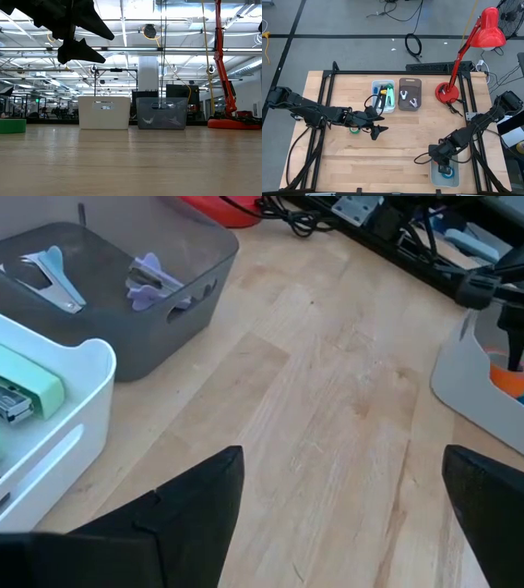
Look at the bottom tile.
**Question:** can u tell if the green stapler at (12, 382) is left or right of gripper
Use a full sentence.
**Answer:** Relative to the gripper, the green stapler at (12, 382) is on the left.

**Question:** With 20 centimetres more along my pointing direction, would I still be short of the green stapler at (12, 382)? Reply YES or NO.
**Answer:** NO

